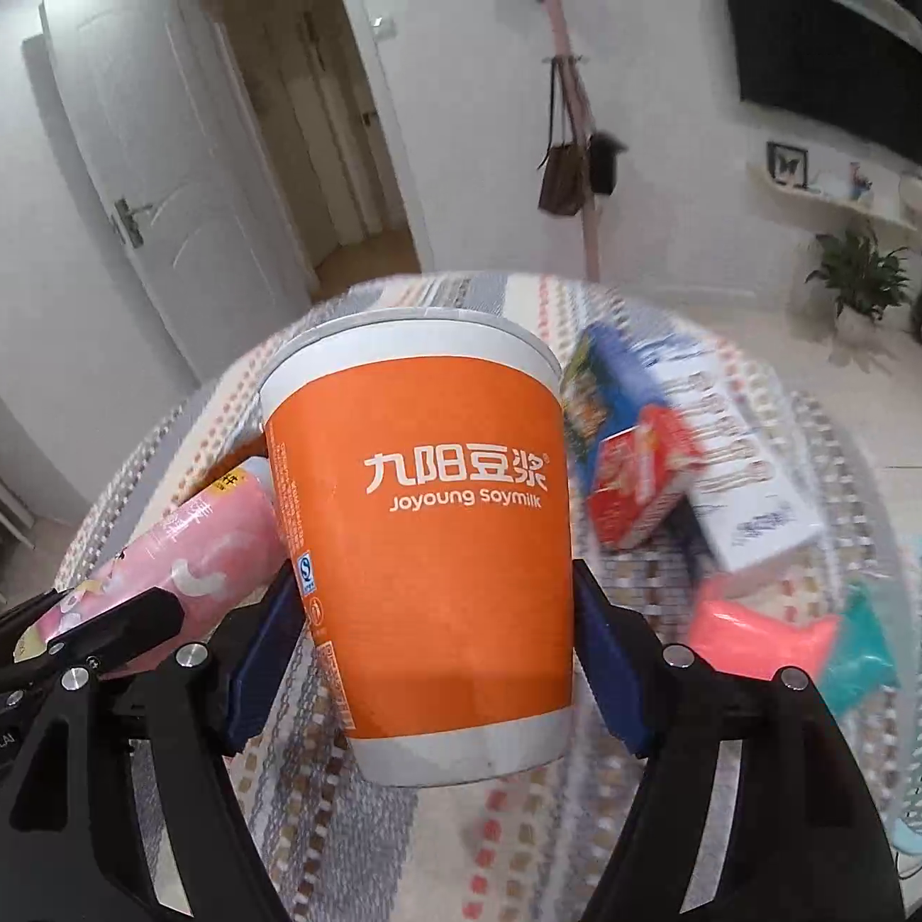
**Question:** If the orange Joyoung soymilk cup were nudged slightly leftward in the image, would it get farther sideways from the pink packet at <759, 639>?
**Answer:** Yes.

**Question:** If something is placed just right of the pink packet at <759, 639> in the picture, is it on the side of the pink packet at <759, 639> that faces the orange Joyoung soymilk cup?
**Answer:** No.

